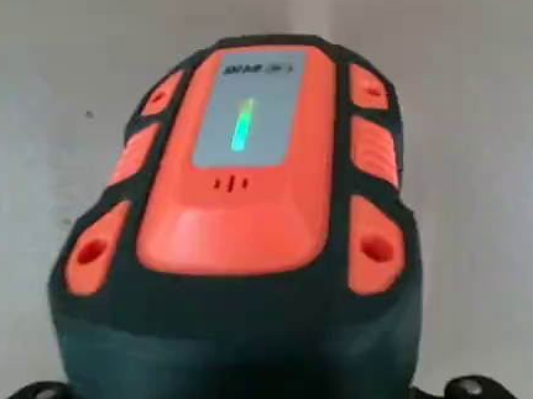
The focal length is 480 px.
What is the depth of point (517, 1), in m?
0.175
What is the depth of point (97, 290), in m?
0.074
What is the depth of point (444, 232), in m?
0.203
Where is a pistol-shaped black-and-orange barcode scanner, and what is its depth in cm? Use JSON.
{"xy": [234, 289], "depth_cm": 7.2}
